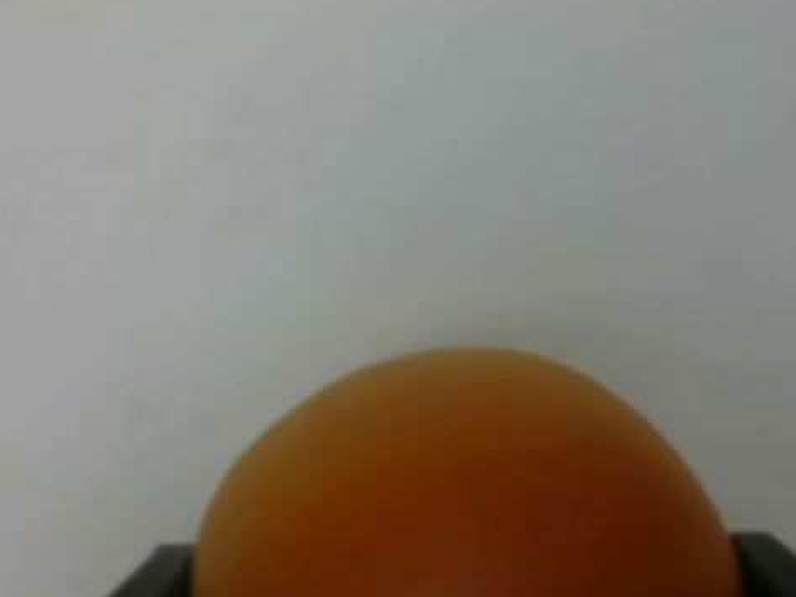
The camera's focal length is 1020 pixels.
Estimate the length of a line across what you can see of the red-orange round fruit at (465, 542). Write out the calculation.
Physical size ≈ 5.5 cm
Opposite edges: (200, 542), (729, 542)
Size in the image = 729 - 200 = 529 px
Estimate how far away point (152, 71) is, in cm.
12.8
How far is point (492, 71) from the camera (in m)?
0.132
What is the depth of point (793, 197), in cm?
13.8
